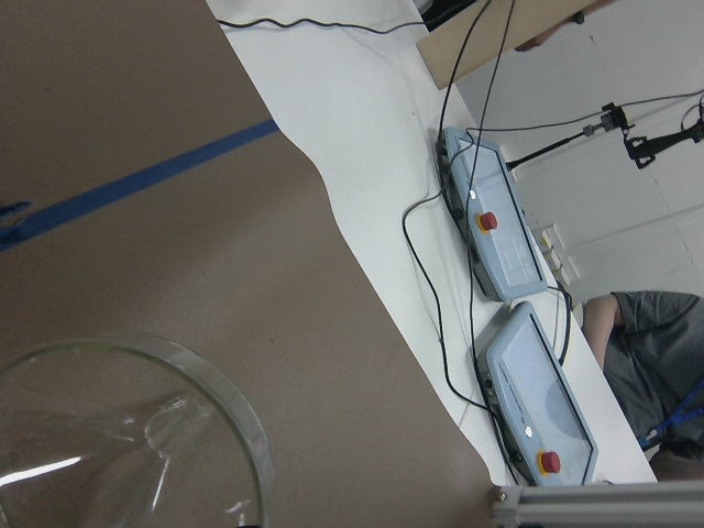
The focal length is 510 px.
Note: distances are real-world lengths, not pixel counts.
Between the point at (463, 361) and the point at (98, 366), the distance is 53 centimeters.
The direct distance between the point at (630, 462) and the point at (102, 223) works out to 115 centimeters.
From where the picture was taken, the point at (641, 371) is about 153 centimeters away.
